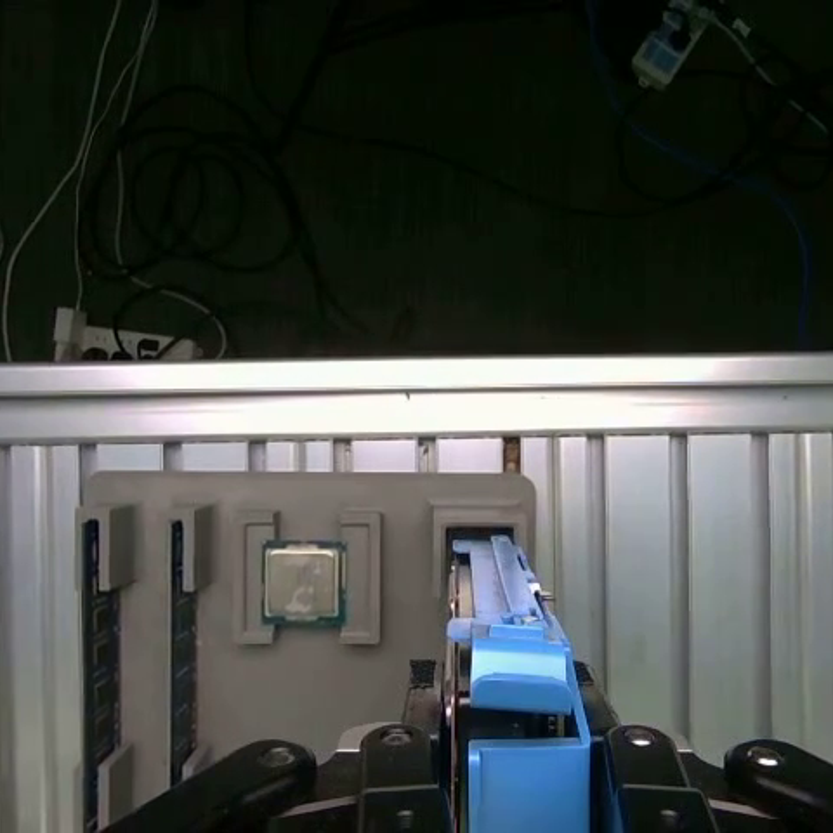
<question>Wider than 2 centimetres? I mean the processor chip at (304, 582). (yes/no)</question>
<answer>Yes.</answer>
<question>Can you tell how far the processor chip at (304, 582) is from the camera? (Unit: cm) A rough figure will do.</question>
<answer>Approximately 30 centimetres.</answer>
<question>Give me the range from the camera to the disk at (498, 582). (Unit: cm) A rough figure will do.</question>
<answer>The disk at (498, 582) sits about 20 centimetres away.</answer>
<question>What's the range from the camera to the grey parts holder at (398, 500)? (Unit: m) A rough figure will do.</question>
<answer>I'd estimate 0.32 metres.</answer>
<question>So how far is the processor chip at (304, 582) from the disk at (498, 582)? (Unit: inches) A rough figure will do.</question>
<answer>Just about 5 inches.</answer>
